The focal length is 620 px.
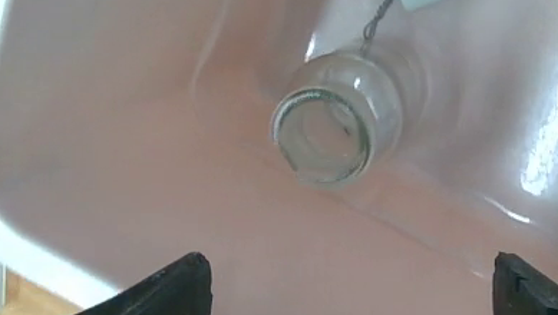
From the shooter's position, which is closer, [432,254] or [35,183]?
[35,183]

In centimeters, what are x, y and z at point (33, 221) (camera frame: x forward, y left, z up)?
(16.6, 6.1, -1.6)

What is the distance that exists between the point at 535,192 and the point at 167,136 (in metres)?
0.156

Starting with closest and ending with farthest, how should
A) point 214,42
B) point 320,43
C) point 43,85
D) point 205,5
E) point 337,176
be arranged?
point 43,85 < point 337,176 < point 205,5 < point 214,42 < point 320,43

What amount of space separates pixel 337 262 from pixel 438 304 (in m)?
0.037

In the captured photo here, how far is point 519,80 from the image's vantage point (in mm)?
249

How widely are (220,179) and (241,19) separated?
2.77 inches

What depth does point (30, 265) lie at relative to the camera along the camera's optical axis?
0.534ft

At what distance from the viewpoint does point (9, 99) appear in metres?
0.161

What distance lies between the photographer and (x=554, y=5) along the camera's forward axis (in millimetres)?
238

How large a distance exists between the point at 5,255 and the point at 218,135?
10.1cm

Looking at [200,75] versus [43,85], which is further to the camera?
[200,75]

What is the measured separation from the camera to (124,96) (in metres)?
0.204

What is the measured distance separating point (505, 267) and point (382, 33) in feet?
0.516

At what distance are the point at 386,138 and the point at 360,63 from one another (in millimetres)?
31

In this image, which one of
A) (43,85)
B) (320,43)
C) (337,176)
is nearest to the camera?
(43,85)

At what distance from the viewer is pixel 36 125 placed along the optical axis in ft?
0.567

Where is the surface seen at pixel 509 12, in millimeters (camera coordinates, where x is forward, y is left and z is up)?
(244, -95, 60)

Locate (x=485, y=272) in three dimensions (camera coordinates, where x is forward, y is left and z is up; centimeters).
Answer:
(23.3, -8.2, -4.6)

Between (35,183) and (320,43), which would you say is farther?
(320,43)

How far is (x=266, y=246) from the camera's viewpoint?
19.5 cm

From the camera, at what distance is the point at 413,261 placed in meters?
0.222

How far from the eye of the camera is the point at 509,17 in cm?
24.4
